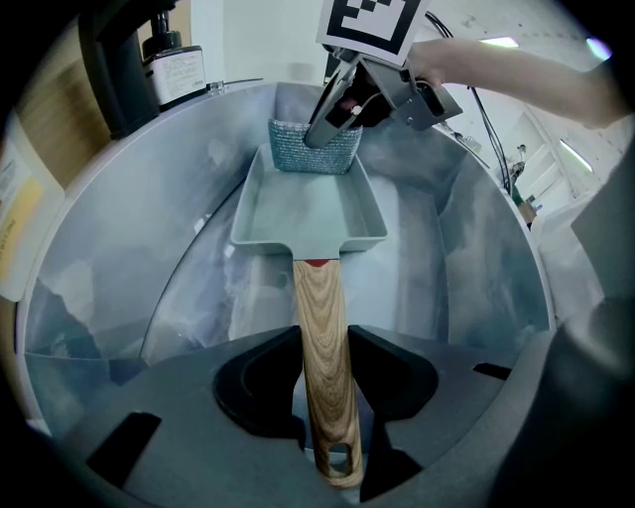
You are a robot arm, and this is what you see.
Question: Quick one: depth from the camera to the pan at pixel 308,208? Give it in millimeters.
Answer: ~198 mm

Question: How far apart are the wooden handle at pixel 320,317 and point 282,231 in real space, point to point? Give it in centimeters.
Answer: ~11.7 cm

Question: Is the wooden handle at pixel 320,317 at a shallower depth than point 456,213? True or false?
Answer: true

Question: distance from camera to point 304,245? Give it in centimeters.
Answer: ~13.0 cm

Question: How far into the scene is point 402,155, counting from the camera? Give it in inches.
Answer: ~8.4 in

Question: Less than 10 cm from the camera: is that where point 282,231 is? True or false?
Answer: false

